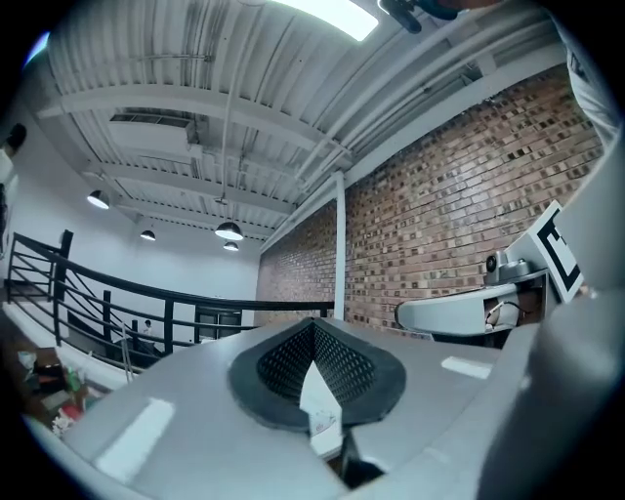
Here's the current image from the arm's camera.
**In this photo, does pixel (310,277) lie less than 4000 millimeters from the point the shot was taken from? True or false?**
True.

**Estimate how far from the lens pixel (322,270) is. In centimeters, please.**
Roughly 200.7 centimeters.

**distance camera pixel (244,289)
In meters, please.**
Roughly 5.443 meters.

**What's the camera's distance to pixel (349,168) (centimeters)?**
Roughly 185.8 centimeters.

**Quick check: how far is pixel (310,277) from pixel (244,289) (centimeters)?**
Roughly 432.8 centimeters.

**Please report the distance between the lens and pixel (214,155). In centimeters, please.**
Roughly 162.5 centimeters.

